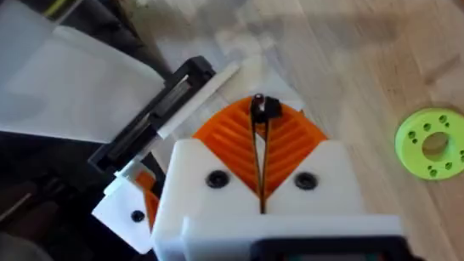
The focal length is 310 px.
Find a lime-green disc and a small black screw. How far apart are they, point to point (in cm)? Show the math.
Lime-green disc: at (437, 166), depth ≈ 37.4 cm
Small black screw: at (218, 177), depth ≈ 14.2 cm
Gap across the image ≈ 23.9 cm
Depth gap = 37.4 - 14.2 = 23.2 cm
Distance = sqrt(gap across the image^2 + depth gap^2) = sqrt(23.9^2 + 23.2^2) = 33.3 cm
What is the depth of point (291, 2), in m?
0.371
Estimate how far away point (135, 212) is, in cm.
23.9
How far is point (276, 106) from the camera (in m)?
0.177
